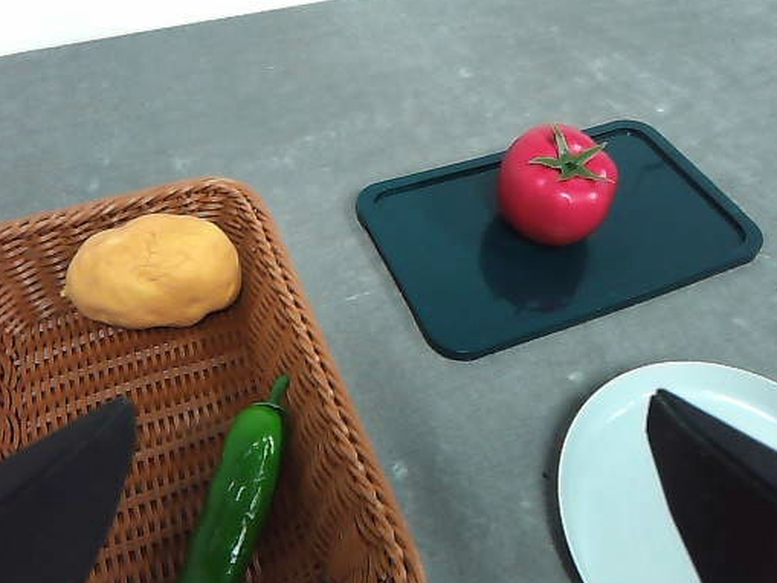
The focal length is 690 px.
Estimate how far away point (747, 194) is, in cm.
56.3
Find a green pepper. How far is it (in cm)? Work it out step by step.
Pixel: (240, 498)
Edges: (210, 487), (270, 508)
Apparent size = √((270 - 210)² + (508 - 487)²) = 64 px
Physical size ≈ 3.0 cm
Depth = focal length · physical size / apparent size = 690 · 3.0 / 64 = 32.3 cm
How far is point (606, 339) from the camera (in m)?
0.456
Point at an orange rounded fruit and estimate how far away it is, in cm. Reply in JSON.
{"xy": [153, 269], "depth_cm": 38.4}
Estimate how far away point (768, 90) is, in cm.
66.9
